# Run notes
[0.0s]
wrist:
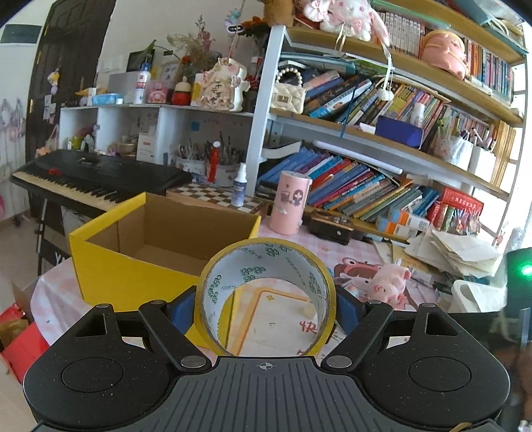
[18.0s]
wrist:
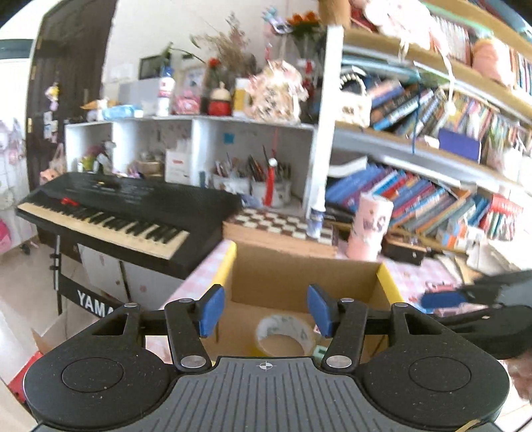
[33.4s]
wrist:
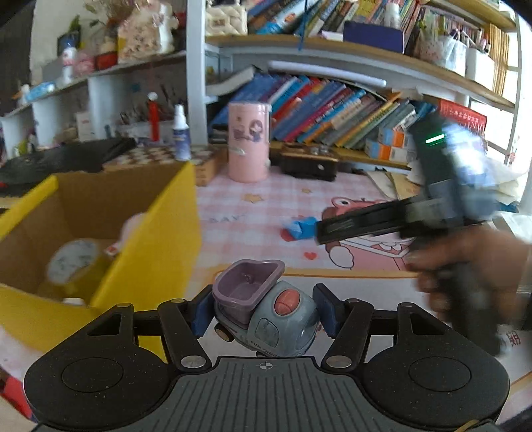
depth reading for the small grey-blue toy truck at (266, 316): 10.8 cm
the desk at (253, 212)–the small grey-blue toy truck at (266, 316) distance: 29.7 cm
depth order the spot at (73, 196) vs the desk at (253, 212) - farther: the desk at (253, 212)
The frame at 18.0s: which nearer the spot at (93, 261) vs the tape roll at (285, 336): the tape roll at (285, 336)
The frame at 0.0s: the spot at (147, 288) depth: 25.4 cm
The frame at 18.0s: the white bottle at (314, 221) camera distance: 55.5 cm
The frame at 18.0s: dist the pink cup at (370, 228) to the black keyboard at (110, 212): 69.9 cm
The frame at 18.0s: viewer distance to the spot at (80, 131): 90.0 cm
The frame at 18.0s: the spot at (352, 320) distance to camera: 8.2 cm
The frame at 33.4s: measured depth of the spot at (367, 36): 41.2 cm
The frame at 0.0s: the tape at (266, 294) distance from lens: 41.6 cm
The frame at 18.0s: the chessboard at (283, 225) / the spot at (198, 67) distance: 71.6 cm
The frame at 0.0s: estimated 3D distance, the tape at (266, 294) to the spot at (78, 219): 121.8 cm
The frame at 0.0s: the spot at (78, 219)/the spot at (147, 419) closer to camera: the spot at (147, 419)
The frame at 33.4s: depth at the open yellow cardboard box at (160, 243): 18.5 cm
